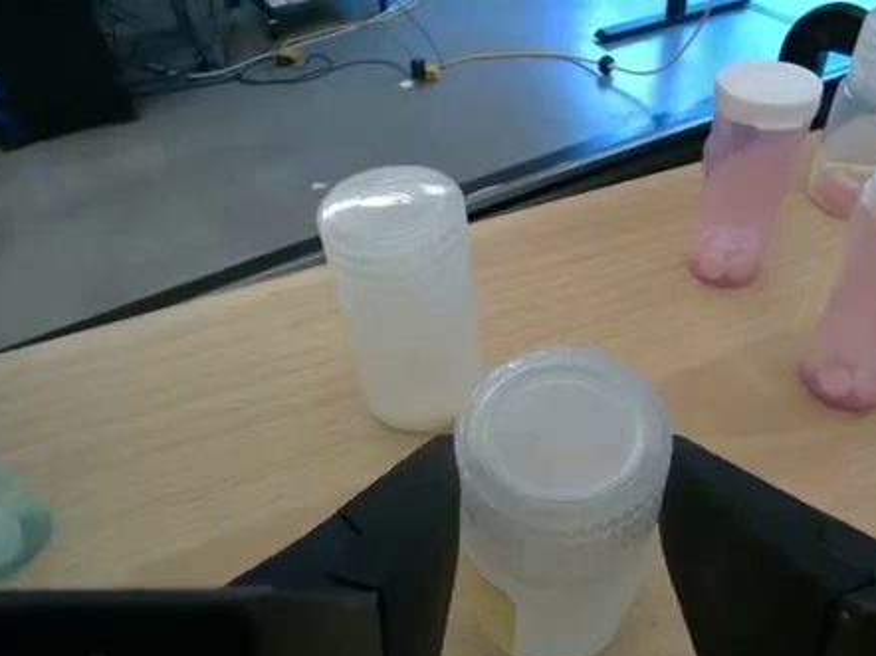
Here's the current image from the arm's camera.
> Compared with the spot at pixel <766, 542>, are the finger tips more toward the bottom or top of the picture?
top
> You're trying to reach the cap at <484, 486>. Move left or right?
left
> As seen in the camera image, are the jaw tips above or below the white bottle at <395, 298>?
below
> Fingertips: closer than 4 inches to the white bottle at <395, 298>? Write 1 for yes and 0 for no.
1
